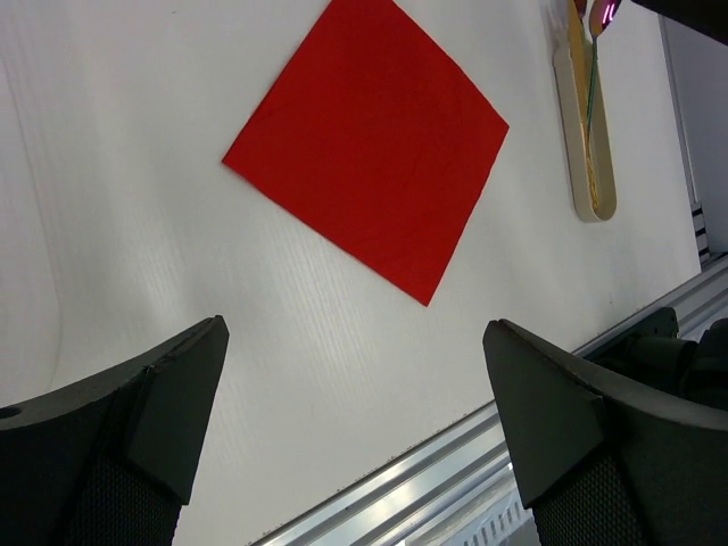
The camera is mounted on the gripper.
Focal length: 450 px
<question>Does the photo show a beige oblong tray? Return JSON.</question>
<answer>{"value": true}</answer>
